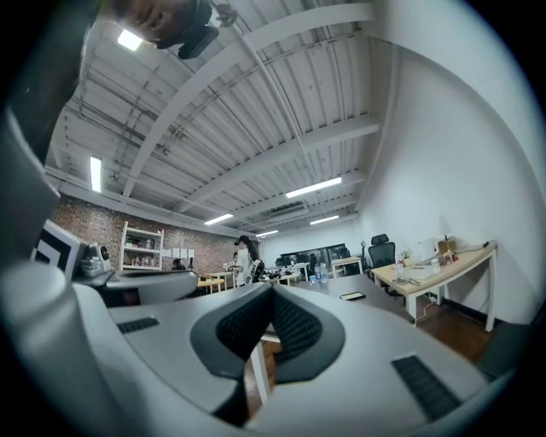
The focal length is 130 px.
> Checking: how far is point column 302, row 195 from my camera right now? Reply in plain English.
Roughly 12.3 feet from the viewpoint.
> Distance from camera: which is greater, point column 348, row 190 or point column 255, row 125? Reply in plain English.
Probably point column 348, row 190.
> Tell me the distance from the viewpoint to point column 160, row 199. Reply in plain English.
Point column 160, row 199 sits about 10.5 feet away.
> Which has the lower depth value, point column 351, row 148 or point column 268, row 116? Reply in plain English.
That's point column 268, row 116.
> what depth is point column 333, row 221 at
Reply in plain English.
Approximately 16.4 feet.
